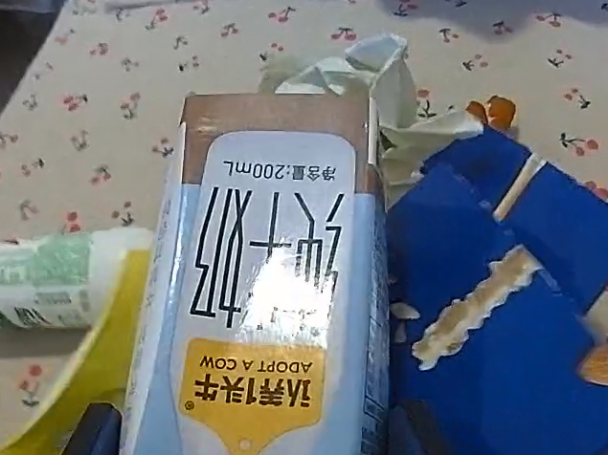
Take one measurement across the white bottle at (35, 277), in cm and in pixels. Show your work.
Real size: about 3.5 cm
Opposite edges: (32, 241), (41, 327)
Size in the image = sqrt((41 - 32)^2 + (327 - 241)^2) = 86 px
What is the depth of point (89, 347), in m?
0.144
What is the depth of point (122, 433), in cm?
10.8
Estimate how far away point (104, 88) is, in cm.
32.2
